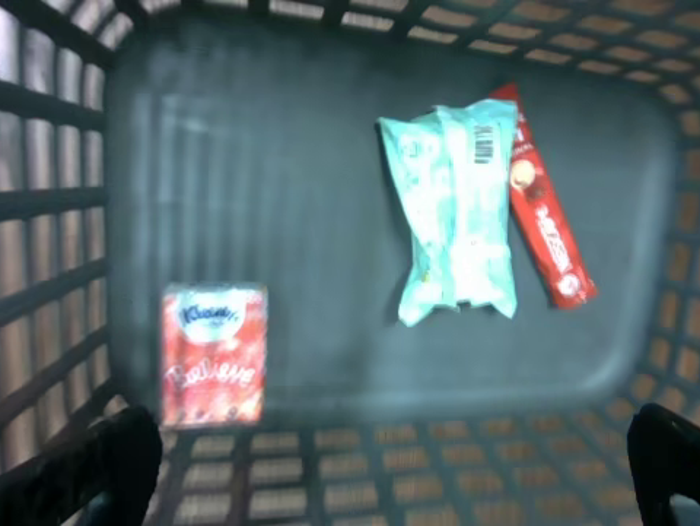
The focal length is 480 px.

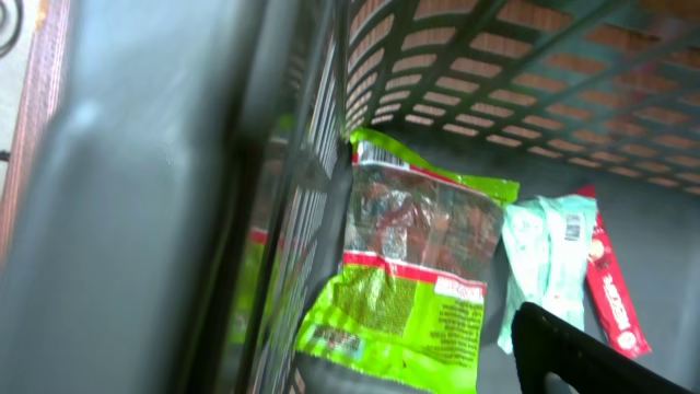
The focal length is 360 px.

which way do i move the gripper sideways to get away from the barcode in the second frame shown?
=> left
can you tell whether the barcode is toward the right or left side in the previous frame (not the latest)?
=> right
